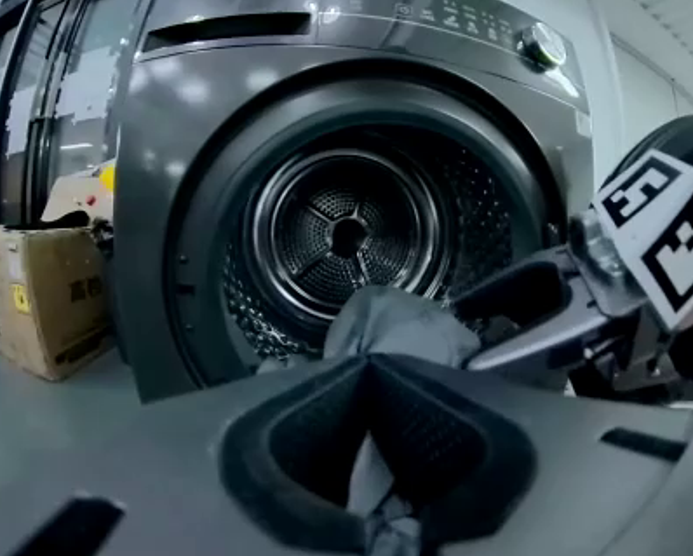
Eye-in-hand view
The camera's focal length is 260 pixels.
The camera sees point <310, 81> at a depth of 7.9 inches.
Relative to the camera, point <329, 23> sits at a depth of 7.0 inches.
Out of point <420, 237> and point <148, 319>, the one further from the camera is point <420, 237>.
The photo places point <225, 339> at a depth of 10.6 inches.
